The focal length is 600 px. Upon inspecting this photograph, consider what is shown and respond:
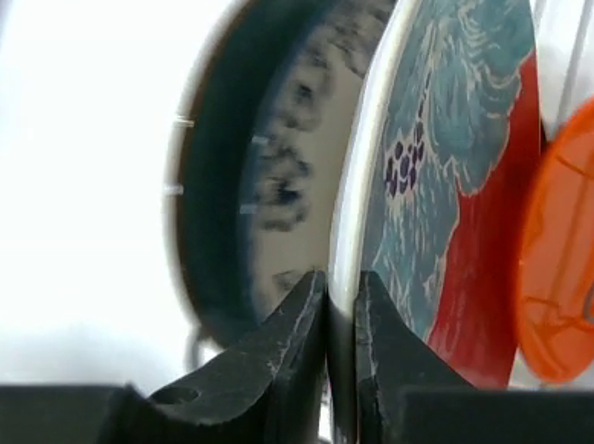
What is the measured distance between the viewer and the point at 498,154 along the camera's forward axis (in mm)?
236

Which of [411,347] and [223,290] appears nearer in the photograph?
[411,347]

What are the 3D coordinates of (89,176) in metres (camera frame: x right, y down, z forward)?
(-0.185, -0.041, 0.561)

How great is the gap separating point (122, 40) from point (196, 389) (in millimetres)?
536

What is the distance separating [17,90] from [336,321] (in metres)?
0.592

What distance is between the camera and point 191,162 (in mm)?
236

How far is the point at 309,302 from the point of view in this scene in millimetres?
118

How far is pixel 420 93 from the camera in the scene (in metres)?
0.174

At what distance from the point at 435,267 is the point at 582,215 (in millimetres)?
116

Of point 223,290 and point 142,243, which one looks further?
point 142,243

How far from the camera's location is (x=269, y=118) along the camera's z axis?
0.233m

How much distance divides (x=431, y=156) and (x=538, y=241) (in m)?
0.098

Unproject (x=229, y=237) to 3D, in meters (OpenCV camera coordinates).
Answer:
(-0.026, 0.006, 0.243)

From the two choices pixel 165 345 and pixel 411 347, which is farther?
pixel 165 345

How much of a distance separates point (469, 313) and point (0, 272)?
0.503m

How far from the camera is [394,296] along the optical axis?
0.584 ft

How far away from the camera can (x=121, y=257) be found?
0.533 meters

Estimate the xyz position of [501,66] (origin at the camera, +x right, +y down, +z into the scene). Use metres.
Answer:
(0.079, -0.060, 0.222)

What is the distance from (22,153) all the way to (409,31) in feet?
1.775

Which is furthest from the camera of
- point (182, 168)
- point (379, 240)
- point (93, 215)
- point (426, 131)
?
point (93, 215)

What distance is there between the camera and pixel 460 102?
20.2 cm

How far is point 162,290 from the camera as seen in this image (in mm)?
509

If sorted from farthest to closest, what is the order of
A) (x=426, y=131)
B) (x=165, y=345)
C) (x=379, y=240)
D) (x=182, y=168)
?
1. (x=165, y=345)
2. (x=182, y=168)
3. (x=426, y=131)
4. (x=379, y=240)
